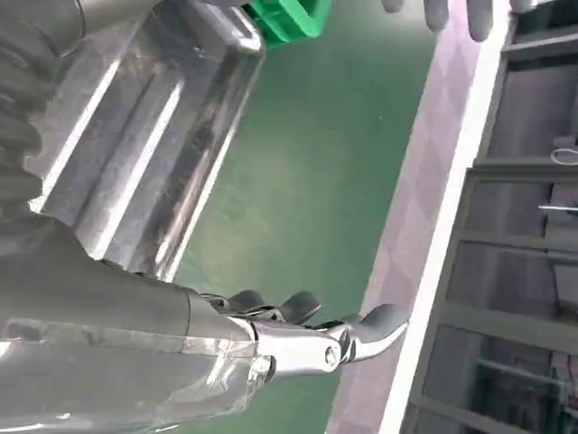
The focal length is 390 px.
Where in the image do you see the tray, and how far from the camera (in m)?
(147, 136), 0.255 m

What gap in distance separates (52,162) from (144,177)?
0.051 metres

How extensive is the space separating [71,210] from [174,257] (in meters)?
0.067

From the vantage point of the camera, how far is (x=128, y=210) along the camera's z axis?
24.8 cm

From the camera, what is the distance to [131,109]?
0.810 feet

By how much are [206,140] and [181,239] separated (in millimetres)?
72

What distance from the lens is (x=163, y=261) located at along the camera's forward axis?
0.258 m

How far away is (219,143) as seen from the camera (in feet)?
0.931

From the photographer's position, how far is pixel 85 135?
0.753 feet

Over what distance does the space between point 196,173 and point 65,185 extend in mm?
80

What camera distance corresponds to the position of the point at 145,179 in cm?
25.5

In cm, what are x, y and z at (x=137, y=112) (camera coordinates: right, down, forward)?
(-9.5, -6.6, 25.0)

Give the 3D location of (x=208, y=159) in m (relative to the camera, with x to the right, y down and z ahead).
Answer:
(-0.057, -0.040, 0.279)

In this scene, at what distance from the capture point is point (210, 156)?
27.9 centimetres

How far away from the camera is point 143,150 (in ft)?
0.832
